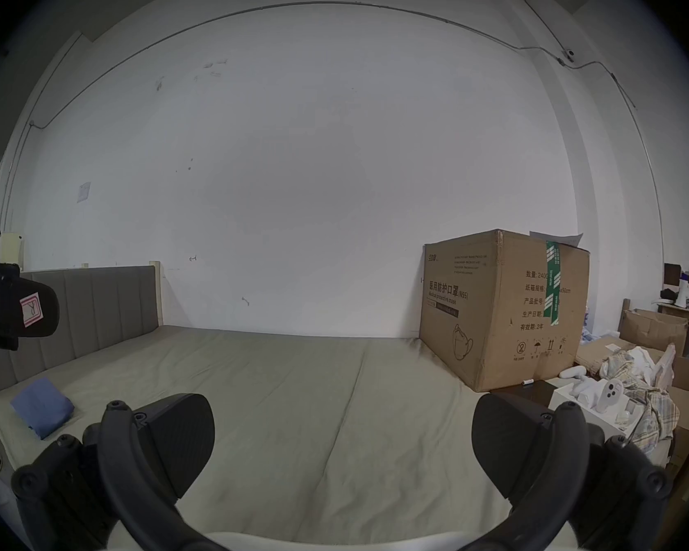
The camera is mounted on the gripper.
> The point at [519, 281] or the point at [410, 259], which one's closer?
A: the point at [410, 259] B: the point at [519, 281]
B
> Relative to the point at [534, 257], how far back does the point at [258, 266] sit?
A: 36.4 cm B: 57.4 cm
B
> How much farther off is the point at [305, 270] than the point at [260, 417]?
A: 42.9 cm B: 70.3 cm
B
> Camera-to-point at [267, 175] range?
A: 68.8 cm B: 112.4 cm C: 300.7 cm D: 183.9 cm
B
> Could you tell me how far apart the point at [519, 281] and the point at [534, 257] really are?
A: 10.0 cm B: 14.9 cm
A
